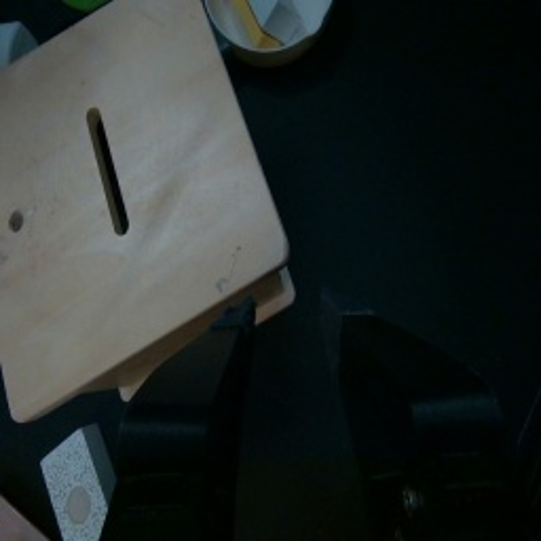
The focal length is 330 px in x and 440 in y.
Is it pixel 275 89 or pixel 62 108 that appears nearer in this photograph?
pixel 62 108

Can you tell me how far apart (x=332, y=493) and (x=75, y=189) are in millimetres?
215

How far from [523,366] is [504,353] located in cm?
1.3

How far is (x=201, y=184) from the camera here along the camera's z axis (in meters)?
0.162

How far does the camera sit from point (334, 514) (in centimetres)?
22.8

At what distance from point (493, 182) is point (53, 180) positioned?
29.1cm

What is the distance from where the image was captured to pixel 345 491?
22.9cm

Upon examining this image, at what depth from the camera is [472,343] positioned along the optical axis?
0.233 metres

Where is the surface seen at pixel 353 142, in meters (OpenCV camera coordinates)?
(0.065, -0.075, 0.264)

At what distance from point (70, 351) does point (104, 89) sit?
10.4cm

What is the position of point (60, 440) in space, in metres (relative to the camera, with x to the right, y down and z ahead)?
(-0.171, 0.104, 0.264)

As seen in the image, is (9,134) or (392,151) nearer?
(9,134)

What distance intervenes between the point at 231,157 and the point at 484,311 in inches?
7.77

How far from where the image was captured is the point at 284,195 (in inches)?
10.42

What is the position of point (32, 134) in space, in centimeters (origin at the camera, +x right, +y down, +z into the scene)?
(-12.8, -5.4, 17.6)

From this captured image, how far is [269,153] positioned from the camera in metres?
0.271

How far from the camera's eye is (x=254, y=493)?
236 mm

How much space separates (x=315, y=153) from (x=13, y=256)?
0.670ft

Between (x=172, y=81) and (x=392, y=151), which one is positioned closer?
(x=172, y=81)

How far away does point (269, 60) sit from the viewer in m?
0.265

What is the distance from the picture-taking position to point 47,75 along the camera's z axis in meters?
0.181
